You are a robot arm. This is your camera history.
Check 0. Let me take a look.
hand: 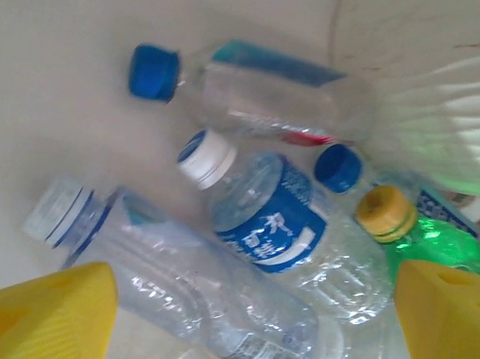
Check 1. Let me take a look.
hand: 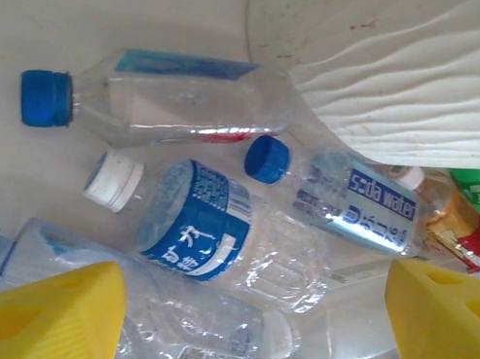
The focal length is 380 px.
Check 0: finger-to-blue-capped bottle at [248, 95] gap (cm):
13.9
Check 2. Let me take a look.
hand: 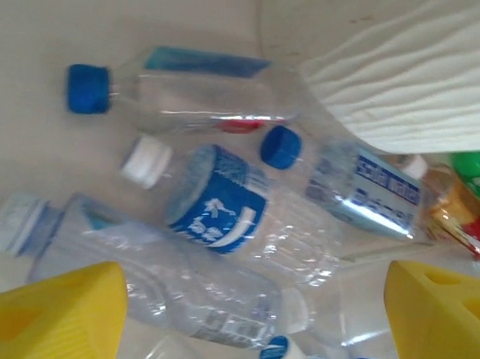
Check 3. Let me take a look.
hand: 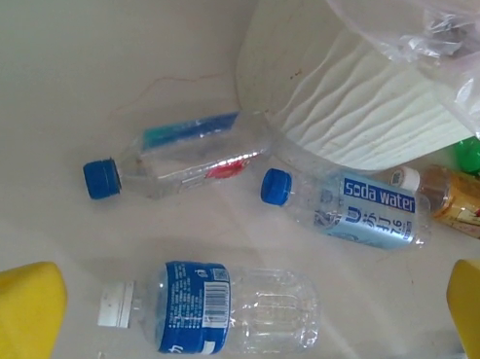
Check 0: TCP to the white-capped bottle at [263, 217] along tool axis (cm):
9.9
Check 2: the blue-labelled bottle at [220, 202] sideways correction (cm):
1.9 left
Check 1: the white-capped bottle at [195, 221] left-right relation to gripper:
left
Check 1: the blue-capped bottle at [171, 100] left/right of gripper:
left
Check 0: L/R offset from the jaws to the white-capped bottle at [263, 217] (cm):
0.6 right
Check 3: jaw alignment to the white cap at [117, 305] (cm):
9.3 left / 14.4 down
